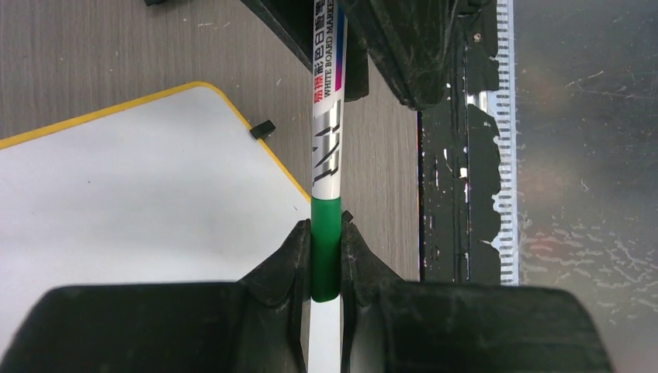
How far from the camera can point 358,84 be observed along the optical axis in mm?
125

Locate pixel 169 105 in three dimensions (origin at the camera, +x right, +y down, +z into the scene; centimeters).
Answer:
(-15.5, -8.1, 32.6)

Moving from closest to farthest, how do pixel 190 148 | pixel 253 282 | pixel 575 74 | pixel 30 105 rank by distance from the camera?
pixel 253 282, pixel 190 148, pixel 30 105, pixel 575 74

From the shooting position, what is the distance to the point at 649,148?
45.2 cm

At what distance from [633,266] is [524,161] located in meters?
0.21

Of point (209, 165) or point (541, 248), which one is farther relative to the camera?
point (541, 248)

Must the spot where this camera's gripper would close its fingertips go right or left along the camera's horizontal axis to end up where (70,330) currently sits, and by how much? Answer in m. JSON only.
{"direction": "left", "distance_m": 0.022}

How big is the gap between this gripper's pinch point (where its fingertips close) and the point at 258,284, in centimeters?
7.2

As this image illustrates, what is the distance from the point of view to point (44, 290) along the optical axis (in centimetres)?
20.6

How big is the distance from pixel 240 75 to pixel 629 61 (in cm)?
52.0

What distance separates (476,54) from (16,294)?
0.51m

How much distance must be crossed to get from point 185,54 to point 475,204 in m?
0.41

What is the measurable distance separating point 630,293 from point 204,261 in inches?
21.54

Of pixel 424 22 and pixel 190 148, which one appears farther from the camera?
pixel 190 148

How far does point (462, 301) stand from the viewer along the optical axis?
0.108 ft

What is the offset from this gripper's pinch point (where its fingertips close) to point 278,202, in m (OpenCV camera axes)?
(-0.052, -0.003, 0.212)

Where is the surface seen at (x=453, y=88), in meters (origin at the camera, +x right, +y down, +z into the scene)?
(0.163, -0.130, 0.435)

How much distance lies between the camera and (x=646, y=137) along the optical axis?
0.45m

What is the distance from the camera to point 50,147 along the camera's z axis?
24.3cm

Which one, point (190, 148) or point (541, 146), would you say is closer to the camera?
point (190, 148)

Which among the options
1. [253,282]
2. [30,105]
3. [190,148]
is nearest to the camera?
[253,282]

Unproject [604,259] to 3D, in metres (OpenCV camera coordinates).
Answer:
(0.373, 0.095, 0.448)

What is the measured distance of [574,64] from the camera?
1.460 feet

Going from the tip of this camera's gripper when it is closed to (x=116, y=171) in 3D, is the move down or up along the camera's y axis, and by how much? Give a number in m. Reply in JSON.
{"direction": "up", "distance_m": 0.032}

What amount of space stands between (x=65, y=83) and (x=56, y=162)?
0.738ft

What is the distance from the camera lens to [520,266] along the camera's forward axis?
43.9 centimetres

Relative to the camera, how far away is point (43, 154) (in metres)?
0.24
